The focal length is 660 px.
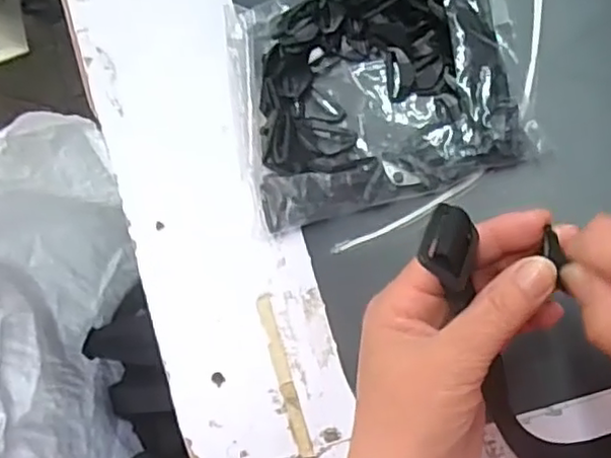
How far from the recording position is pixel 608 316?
23.0 cm

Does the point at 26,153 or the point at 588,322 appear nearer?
the point at 588,322

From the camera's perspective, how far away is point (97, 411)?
0.737 meters

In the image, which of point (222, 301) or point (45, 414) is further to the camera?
point (45, 414)

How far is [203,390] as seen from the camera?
0.426m

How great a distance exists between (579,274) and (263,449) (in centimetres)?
24.5

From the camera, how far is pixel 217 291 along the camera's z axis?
429mm

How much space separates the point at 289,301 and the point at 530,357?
151mm

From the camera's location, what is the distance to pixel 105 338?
75.5cm

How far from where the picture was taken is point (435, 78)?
0.389 metres

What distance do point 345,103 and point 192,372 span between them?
0.636 ft

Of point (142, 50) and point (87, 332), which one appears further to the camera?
point (87, 332)

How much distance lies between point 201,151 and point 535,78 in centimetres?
21.2

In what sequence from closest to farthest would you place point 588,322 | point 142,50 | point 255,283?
point 588,322
point 255,283
point 142,50

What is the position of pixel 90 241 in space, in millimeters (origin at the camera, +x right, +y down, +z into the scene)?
(-204, 16, 694)

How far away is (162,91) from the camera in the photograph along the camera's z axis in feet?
1.494

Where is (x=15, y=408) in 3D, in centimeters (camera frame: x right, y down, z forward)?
(-24.8, 16.1, 61.7)

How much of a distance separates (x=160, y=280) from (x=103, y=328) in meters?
0.343

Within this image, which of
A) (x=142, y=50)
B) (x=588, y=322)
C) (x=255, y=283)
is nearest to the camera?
(x=588, y=322)

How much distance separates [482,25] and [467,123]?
0.059 metres

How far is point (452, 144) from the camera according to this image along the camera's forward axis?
366mm

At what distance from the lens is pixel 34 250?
25.56 inches

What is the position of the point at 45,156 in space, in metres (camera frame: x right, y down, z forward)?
(-0.180, -0.049, 0.516)
